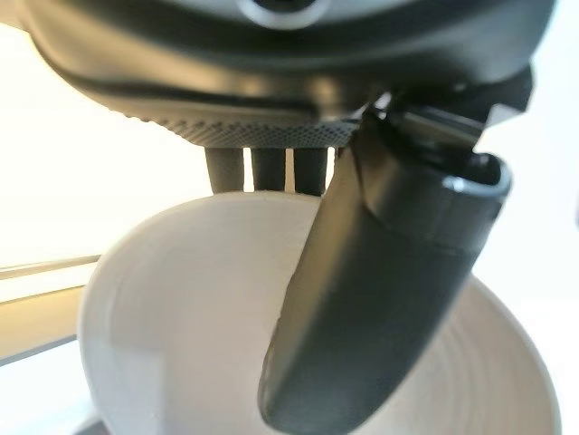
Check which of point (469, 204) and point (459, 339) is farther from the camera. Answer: point (459, 339)
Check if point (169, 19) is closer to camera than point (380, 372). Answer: yes
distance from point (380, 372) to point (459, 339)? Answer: approximately 5.4cm
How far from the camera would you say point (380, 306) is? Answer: approximately 5.9cm
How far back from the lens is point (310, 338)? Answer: approximately 6.8cm
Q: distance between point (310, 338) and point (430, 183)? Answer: approximately 4.5cm
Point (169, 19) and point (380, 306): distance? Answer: approximately 6.2cm
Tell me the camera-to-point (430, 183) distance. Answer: approximately 4.6cm
